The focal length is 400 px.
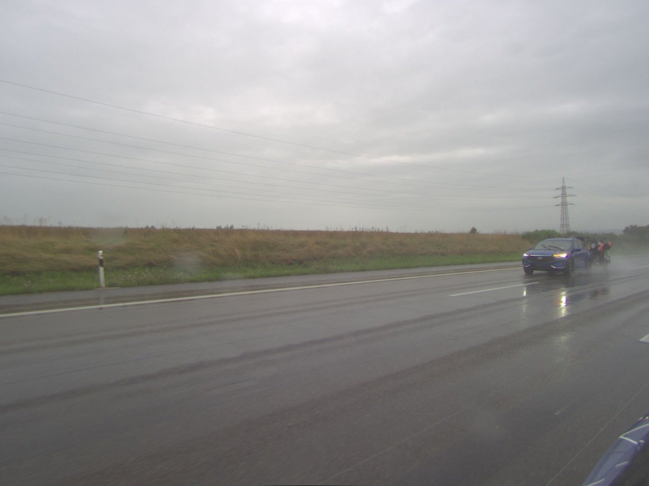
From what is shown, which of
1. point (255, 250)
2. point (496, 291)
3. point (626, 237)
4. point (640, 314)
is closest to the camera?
point (640, 314)

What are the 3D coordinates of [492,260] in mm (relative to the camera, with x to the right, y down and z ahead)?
(11779, 1165, 28764)

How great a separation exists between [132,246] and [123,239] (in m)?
1.67

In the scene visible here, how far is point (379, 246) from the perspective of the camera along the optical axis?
2666cm

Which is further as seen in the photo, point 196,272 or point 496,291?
point 196,272

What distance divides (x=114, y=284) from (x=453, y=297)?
10.4m

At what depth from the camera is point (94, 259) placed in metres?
14.9

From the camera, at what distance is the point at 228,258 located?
61.5 feet

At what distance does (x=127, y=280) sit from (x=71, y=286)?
1620mm

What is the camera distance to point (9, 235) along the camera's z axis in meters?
15.4

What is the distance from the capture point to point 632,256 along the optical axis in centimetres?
2457

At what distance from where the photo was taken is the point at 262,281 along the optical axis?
14.1 metres

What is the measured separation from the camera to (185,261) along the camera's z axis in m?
17.1

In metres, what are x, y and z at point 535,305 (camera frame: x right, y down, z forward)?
(4.71, 1.36, 9.21)

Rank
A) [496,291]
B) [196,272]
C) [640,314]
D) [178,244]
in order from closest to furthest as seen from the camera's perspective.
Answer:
[640,314] → [496,291] → [196,272] → [178,244]

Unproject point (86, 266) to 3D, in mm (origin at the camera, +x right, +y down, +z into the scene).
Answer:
(-8780, 833, 14496)

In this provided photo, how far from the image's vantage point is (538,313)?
27.4 feet

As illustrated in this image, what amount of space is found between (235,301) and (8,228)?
16.0 meters

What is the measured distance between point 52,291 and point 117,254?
4783 mm

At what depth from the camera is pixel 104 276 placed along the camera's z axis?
12.4 meters

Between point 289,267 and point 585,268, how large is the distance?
1344 centimetres

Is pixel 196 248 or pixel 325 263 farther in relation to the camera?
pixel 325 263

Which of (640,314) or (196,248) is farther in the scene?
(196,248)
